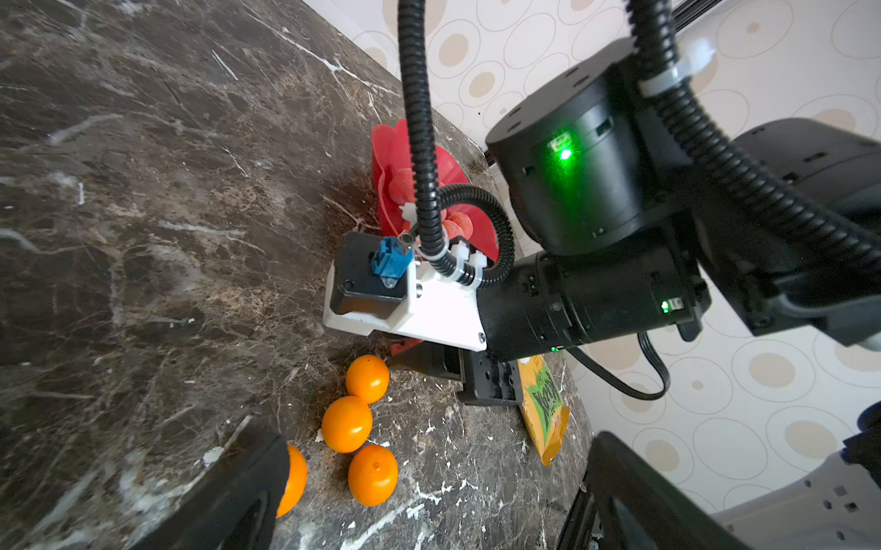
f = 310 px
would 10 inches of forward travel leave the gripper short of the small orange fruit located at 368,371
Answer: no
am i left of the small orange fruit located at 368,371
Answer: no
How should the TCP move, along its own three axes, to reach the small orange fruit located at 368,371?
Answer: left: 2.0 inches, then down: 2.9 inches, then forward: 4.3 inches
